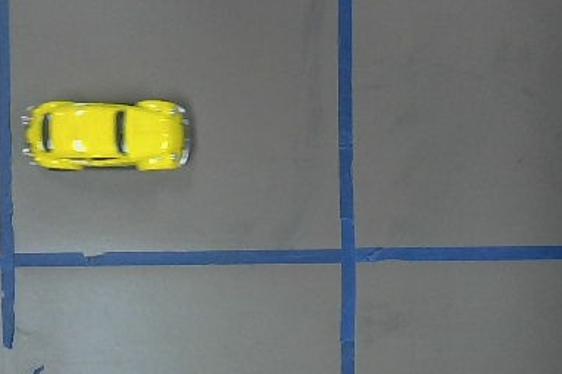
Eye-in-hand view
Does the yellow beetle car fit in 2 centimetres of space side to side? True or false? False
Along whichever side is longest, how long is the yellow beetle car? around 11.2 centimetres
